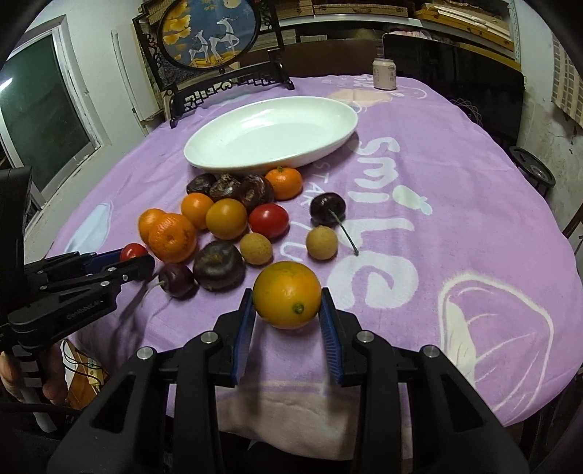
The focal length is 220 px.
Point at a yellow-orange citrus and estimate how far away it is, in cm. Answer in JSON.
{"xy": [287, 294], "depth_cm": 10.0}
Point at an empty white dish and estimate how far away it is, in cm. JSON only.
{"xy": [270, 133], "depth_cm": 32.8}
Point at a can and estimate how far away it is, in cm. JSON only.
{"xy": [384, 74], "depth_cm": 43.1}
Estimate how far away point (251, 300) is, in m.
0.107
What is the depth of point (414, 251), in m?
0.155
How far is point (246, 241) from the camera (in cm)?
16.9
